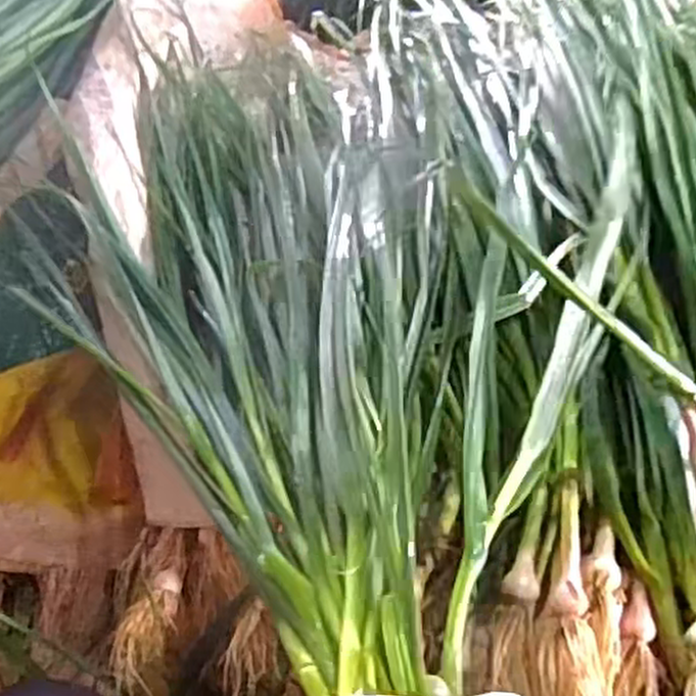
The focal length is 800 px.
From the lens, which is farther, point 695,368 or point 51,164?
point 51,164

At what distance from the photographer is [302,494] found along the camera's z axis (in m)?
0.393

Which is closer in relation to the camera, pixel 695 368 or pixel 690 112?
pixel 695 368

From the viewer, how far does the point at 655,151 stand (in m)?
0.552

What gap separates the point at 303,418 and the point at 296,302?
100 millimetres

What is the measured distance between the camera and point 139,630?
454 millimetres

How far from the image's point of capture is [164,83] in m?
0.647

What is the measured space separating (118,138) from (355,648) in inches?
16.42

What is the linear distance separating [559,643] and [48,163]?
48.6 cm

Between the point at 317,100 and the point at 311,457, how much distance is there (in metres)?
0.369

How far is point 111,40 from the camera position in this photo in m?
0.650

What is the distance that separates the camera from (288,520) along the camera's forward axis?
38.9 centimetres

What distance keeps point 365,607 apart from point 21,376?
0.314 metres

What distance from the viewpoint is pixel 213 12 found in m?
0.788

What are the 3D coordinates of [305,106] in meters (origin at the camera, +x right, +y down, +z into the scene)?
(-0.039, -0.189, 0.673)

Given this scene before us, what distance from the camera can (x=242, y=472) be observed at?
39.8cm

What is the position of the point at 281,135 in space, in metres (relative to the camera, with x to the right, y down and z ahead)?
(-0.055, -0.160, 0.640)

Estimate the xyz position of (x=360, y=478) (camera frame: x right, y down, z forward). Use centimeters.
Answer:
(0.5, 6.5, 39.0)

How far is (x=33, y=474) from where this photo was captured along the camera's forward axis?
54.7 cm

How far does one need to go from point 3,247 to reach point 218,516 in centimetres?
29.7
